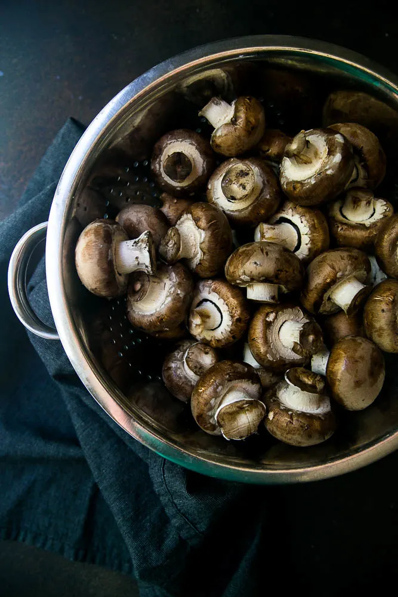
[request] wondering how long the mushroom cap at x=264, y=265 is
[reply] around 0.045 metres
[request] Looking at the picture, what's the actual width of the mushroom stem at x=303, y=397?
[reply] around 0.025 metres
[request] What width must the gripper clear to close on the cut mushroom stem at x=239, y=414?
[reply] around 0.027 metres
[request] need width of the brown mushroom at x=228, y=400
[reply] around 0.048 metres
[request] Camera-to-cut mushroom stem at x=239, y=414 range?
[reply] around 0.360 metres
[request] If you stretched a string from the cut mushroom stem at x=239, y=414 straight to the mushroom cap at x=264, y=265, how long would it be?
[reply] around 0.089 metres
